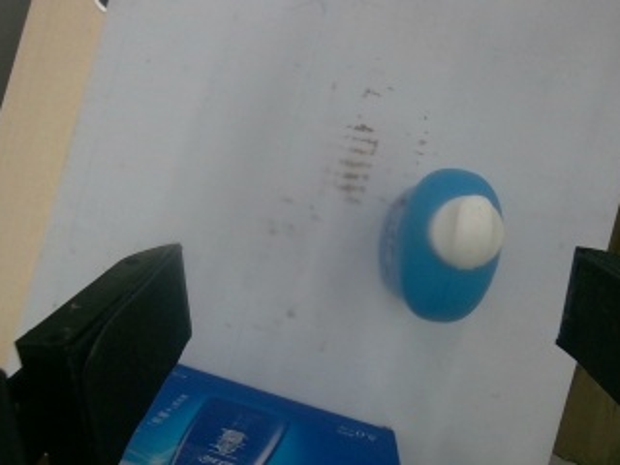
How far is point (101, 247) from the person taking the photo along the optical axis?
403 mm

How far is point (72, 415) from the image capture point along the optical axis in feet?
0.210

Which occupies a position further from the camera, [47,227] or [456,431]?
[47,227]

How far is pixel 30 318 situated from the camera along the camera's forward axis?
1.342 feet

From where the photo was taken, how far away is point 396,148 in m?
0.379

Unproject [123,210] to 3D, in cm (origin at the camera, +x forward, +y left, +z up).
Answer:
(40.2, 17.4, 2.1)

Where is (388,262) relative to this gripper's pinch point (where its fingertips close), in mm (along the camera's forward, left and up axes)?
(264, -56, -19)

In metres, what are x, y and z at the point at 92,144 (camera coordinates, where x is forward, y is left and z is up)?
(0.407, 0.205, 0.083)

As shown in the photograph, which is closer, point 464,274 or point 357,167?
point 464,274

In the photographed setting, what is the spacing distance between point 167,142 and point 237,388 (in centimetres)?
23.3

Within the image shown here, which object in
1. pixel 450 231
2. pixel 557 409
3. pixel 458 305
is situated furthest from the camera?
pixel 557 409

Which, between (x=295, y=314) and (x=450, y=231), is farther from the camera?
(x=295, y=314)

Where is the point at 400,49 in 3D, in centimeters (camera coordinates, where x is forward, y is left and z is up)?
(38.1, -8.3, 16.8)

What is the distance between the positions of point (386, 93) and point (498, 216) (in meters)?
0.229

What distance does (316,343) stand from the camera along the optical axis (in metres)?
0.381

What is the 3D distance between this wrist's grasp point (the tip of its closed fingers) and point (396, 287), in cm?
27.3

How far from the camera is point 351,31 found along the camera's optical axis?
385 millimetres

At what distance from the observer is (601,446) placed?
474mm

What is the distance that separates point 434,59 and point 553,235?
0.192 meters

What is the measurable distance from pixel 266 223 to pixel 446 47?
0.230 meters

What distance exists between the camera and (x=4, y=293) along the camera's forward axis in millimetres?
412

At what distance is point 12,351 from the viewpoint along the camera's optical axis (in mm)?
412

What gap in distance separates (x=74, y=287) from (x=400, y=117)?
1.123 ft

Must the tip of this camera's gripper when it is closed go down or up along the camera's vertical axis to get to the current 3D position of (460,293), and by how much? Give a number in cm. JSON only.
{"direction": "down", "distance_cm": 2.3}

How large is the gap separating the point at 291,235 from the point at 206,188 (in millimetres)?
90

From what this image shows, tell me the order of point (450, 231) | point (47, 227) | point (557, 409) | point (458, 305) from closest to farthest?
point (450, 231), point (458, 305), point (557, 409), point (47, 227)

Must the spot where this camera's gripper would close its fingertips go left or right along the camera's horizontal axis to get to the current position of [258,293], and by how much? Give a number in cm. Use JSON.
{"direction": "left", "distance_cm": 6.2}
